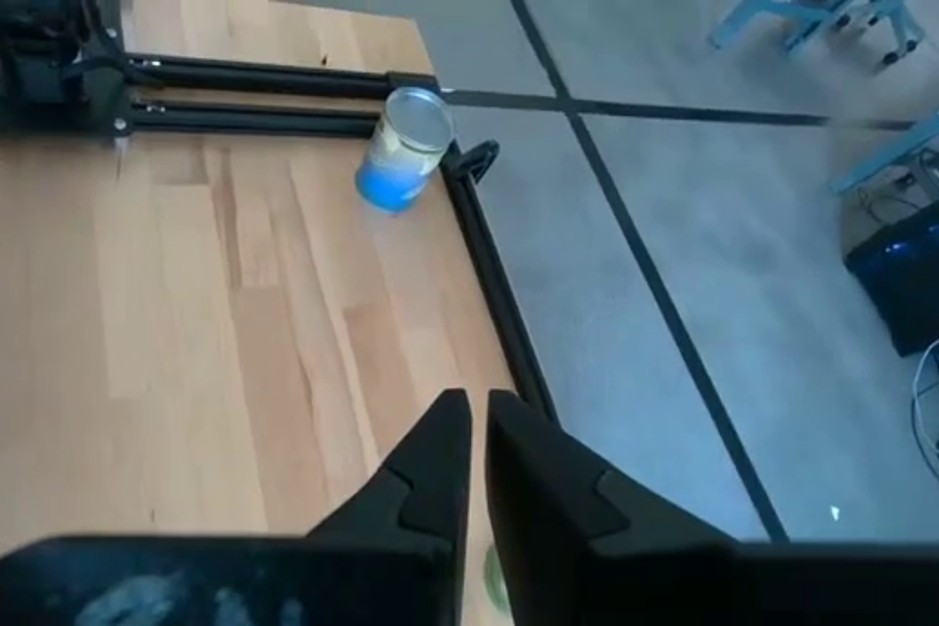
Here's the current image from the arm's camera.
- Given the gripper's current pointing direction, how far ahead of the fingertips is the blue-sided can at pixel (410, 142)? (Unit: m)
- 0.433 m
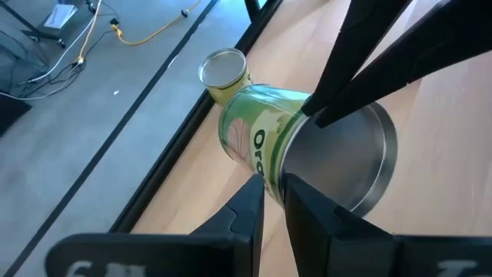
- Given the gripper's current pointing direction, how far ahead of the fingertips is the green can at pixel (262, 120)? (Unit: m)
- 0.025 m
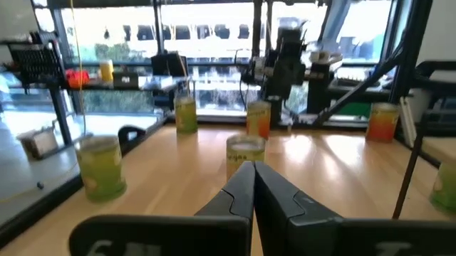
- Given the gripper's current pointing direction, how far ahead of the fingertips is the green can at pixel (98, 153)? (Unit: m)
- 0.237 m
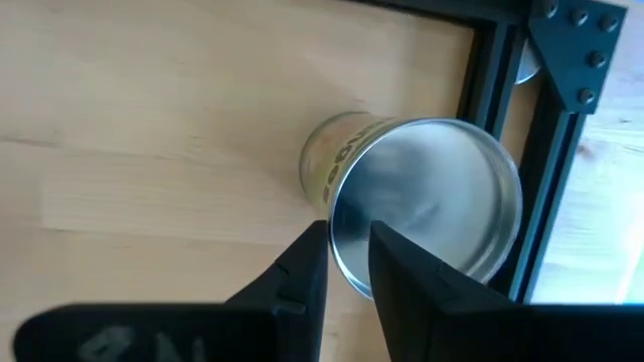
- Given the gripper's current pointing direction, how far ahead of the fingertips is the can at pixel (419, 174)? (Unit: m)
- 0.025 m
